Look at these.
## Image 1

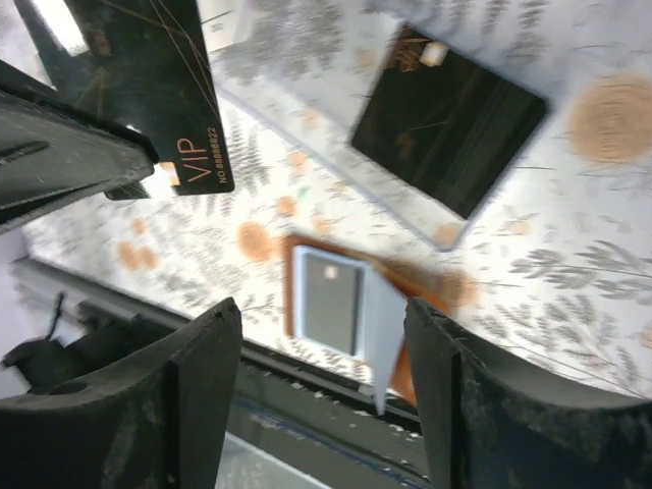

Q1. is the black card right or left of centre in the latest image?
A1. right

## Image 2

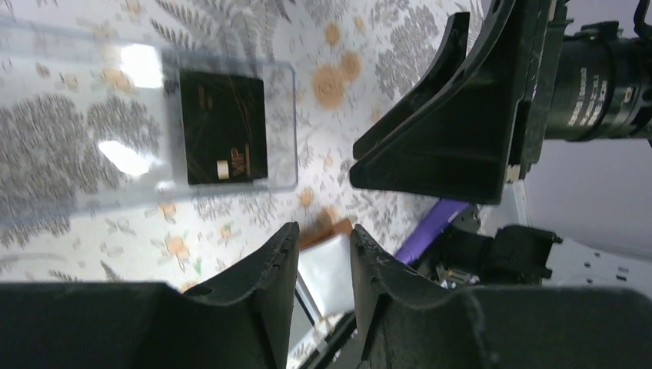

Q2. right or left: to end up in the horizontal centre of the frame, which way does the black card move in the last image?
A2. right

